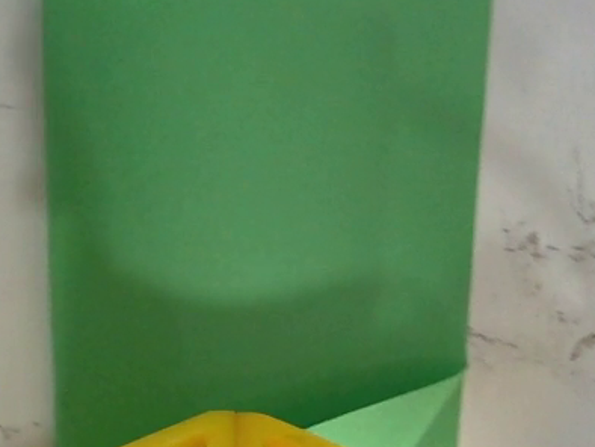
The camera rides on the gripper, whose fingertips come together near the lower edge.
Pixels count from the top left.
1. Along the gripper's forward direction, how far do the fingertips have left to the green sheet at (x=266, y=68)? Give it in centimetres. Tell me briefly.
Something like 3.9 cm.
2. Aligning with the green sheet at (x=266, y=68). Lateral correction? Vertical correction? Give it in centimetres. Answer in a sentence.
Slide 0.5 cm to the right and 5.1 cm up.
